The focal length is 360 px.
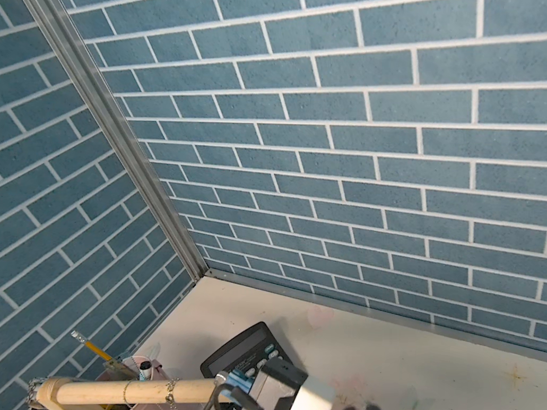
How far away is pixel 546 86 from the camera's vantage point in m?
0.30

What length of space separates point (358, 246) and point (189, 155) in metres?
0.34

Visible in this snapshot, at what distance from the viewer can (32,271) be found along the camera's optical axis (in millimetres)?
673

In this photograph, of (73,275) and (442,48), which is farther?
(73,275)

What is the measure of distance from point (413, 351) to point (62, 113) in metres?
0.68

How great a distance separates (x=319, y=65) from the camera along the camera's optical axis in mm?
437

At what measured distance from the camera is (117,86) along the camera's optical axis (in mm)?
693

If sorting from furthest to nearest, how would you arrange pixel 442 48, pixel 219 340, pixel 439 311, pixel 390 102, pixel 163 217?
1. pixel 163 217
2. pixel 219 340
3. pixel 439 311
4. pixel 390 102
5. pixel 442 48

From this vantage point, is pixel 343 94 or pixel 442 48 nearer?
pixel 442 48

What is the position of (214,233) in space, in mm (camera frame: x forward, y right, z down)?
(807, -116, 59)

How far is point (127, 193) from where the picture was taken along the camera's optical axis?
780 mm

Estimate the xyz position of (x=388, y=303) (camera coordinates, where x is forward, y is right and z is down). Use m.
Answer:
(0.617, 0.211, 0.168)

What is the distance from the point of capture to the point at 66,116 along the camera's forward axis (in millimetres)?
691

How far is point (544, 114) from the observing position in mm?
315

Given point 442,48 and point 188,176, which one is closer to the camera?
point 442,48

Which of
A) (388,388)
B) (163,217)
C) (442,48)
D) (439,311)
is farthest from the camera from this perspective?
(163,217)

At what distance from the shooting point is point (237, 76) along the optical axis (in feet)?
1.72

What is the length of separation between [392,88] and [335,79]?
0.241 feet

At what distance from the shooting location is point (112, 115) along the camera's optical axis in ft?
2.39

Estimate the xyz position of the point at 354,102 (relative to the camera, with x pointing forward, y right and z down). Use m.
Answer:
(0.436, 0.104, -0.118)

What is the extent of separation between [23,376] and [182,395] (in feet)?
1.57

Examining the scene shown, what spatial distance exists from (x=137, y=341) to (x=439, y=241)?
0.66 meters

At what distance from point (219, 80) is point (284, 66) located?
118 millimetres
